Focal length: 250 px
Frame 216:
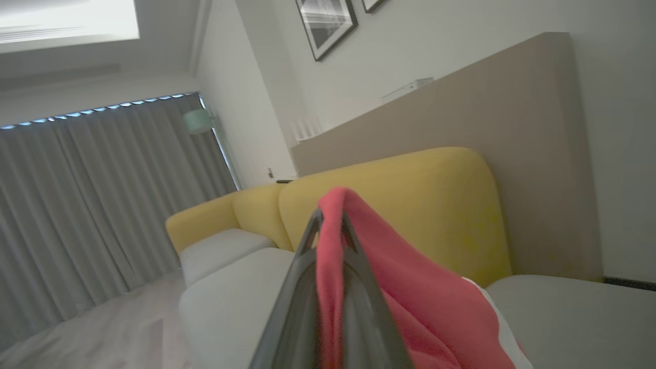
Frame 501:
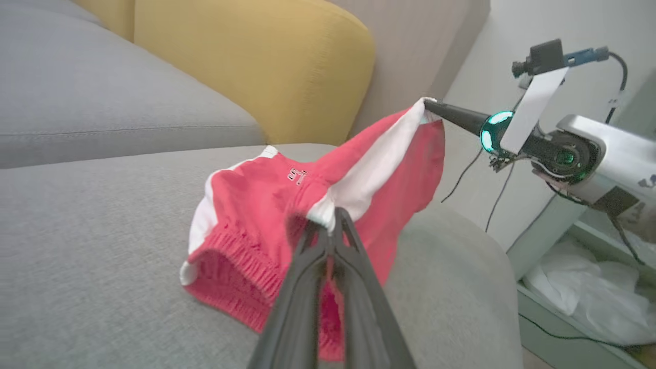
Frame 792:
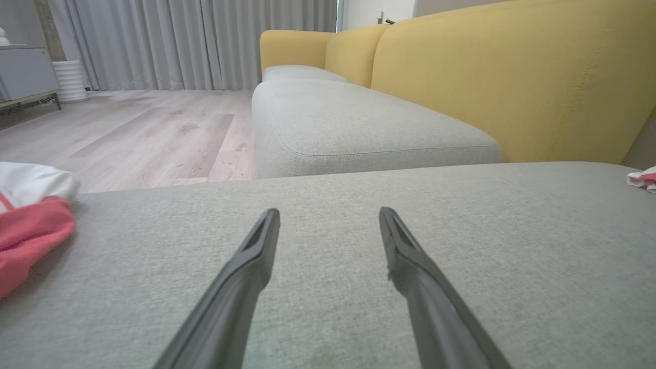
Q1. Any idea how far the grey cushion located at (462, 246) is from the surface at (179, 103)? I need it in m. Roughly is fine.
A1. They're about 2.8 m apart.

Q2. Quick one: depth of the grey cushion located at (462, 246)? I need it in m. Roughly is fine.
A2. Roughly 0.2 m from the viewpoint.

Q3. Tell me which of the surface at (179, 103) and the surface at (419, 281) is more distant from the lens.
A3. It would be the surface at (179, 103).

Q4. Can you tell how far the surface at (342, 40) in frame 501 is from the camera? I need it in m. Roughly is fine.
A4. Maybe 0.7 m.

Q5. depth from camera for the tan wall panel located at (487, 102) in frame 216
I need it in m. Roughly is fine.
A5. It's roughly 0.7 m from the lens.

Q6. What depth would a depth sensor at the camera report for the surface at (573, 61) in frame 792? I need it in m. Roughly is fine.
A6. The depth is 0.5 m.

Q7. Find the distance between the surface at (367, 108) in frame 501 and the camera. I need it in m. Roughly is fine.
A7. Approximately 0.9 m.

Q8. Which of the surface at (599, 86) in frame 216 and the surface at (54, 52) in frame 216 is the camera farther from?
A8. I'd go with the surface at (54, 52) in frame 216.

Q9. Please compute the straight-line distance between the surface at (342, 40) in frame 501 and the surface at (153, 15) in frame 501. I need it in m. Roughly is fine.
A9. The distance is about 0.8 m.

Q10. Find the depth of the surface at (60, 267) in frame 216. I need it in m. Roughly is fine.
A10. 2.5 m, roughly.

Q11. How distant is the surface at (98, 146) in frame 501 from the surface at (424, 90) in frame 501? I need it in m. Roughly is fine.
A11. Best guess: 0.8 m.

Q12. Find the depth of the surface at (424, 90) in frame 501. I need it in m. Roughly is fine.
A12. Looks like 0.8 m.

